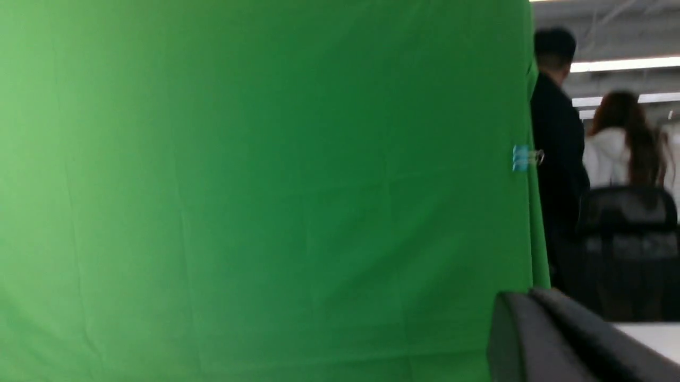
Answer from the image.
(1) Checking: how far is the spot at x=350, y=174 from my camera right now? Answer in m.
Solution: Estimated at 0.688 m.
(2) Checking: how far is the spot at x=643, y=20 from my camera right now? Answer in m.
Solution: Estimated at 3.841 m.
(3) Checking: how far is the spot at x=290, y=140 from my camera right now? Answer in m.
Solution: Estimated at 0.692 m.
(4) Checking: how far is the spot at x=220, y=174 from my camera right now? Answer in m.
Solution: Estimated at 0.708 m.
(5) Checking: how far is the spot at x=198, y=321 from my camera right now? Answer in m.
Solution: Estimated at 0.737 m.
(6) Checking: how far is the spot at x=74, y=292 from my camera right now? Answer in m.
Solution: Estimated at 0.754 m.
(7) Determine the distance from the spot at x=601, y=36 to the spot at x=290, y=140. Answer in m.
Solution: I'd say 4.044 m.
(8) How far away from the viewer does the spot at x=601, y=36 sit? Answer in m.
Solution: Maybe 3.909 m.
